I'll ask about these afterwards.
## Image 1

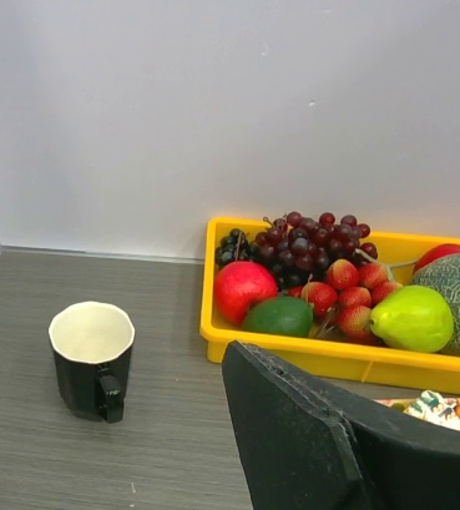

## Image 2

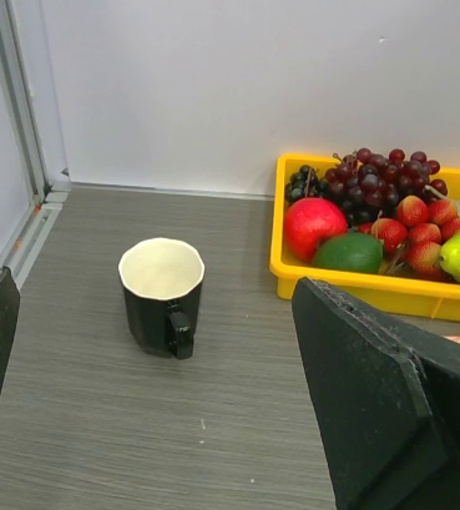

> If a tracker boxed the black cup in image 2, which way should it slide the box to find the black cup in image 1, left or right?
left
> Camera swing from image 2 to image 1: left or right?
right
